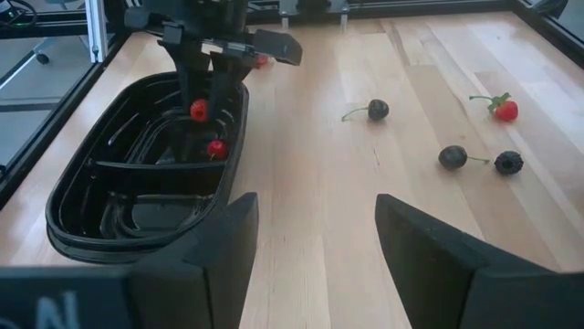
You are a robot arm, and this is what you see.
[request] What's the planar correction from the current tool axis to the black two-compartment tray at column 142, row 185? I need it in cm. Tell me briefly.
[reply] Shift 15.9 cm to the left and 6.6 cm down.
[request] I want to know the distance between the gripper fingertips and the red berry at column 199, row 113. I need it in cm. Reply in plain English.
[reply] Distance from the fingertips to the red berry at column 199, row 113: 24.6 cm.
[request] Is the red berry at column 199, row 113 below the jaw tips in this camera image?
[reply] No.
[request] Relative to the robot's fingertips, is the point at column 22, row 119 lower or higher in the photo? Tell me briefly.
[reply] In the photo, the point at column 22, row 119 appears higher than the robot's fingertips.
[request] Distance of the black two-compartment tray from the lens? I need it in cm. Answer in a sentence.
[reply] In this image, the depth of the black two-compartment tray is roughly 29.1 cm.
